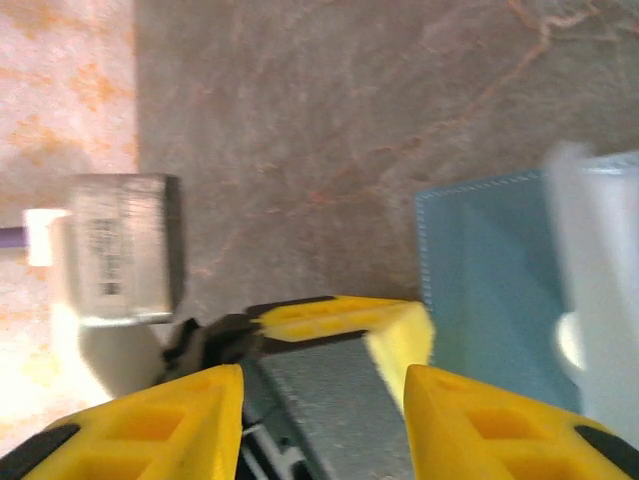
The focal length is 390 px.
measured depth of the point at (577, 105) = 0.112 metres
the point at (291, 306) z-depth = 0.162 metres
depth order the point at (62, 110) vs the grey card at (324, 430) - farther = the point at (62, 110)
less depth (the point at (222, 50) vs the point at (77, 24)) = the point at (222, 50)
more distant: the point at (301, 158) or the point at (42, 101) = the point at (42, 101)
line length the point at (577, 105) to the grey card at (324, 430) = 0.123 metres
